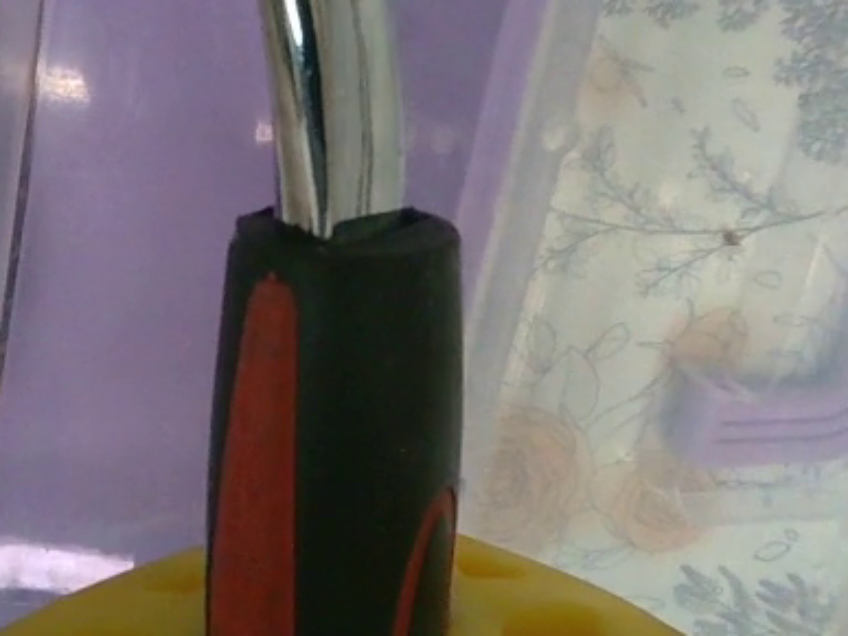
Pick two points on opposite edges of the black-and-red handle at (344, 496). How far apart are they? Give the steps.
Actual span: about 1.9 cm
Opposite edges: (211, 490), (454, 501)
Span in the image = sqrt((454 - 211)^2 + (501 - 490)^2) = 243 px
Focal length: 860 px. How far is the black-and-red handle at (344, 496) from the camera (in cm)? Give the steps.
Depth = focal length * actual span / span in the image = 860 * 1.9 / 243 = 6.7 cm
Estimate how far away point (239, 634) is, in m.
0.066
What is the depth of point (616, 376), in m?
0.193
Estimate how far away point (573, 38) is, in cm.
17.4
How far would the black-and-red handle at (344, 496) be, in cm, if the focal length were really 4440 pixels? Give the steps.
Depth = focal length * actual span / span in the image = 4440 * 1.9 / 243 = 34.7 cm
